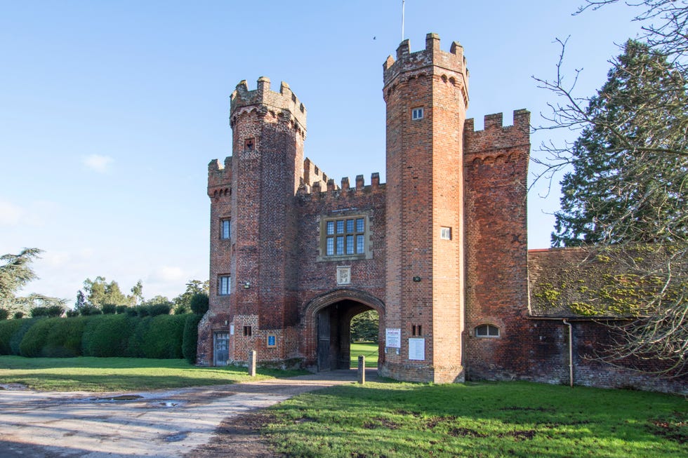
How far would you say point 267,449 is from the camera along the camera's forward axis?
8.91m

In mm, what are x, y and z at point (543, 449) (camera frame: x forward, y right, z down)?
(8922, 3576, 3947)

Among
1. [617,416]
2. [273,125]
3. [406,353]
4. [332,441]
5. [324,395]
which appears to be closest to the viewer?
[332,441]

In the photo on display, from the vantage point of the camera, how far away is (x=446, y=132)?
18.9 meters

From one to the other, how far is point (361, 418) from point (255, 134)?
14.8 m

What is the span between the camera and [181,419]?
436 inches

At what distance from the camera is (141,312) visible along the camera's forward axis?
100ft

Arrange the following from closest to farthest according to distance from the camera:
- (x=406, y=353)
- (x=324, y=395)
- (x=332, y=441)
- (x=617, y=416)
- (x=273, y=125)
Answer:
1. (x=332, y=441)
2. (x=617, y=416)
3. (x=324, y=395)
4. (x=406, y=353)
5. (x=273, y=125)

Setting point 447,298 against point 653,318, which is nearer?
point 653,318

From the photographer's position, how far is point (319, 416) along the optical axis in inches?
441

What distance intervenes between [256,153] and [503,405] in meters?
14.8

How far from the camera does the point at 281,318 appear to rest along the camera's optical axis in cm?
2159

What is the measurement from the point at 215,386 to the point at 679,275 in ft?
45.2

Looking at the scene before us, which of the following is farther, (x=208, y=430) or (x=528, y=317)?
(x=528, y=317)

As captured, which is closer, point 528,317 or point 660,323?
point 660,323

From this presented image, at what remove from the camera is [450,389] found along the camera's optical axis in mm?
15336

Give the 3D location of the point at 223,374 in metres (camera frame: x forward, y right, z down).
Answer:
(18.66, -4.51, 5.47)

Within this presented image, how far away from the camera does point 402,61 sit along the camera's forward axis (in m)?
19.5

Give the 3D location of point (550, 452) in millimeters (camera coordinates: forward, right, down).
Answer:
(8742, 3627, 3929)

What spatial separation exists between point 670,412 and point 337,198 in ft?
47.9

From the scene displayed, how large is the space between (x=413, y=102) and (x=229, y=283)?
1262 centimetres

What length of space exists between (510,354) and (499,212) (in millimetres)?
5347

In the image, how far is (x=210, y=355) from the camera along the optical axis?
24.1 metres
